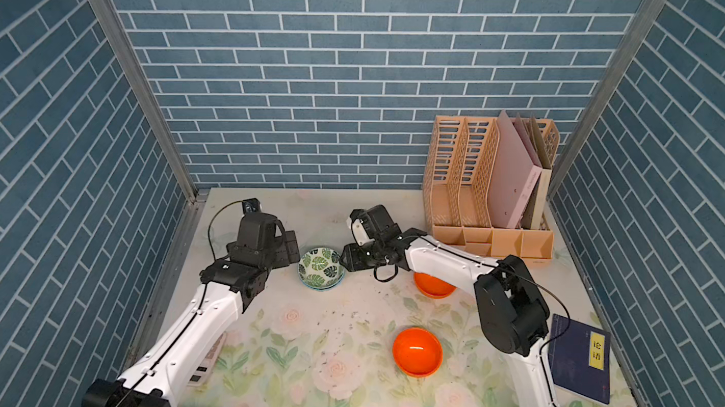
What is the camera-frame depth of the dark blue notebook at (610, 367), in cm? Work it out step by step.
Opposite edges: (610, 332), (610, 402)
Actual size: about 16.8 cm
Size in pixels = 402 - 332 = 70 px
Focal length: about 380 px
Depth = focal length * actual size / size in pixels = 380 * 16.8 / 70 = 91.2 cm
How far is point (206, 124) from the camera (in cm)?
107.5
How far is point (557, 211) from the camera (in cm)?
124.9
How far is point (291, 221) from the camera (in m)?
1.162
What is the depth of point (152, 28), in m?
0.875
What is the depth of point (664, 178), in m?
0.812
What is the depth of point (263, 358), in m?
0.887
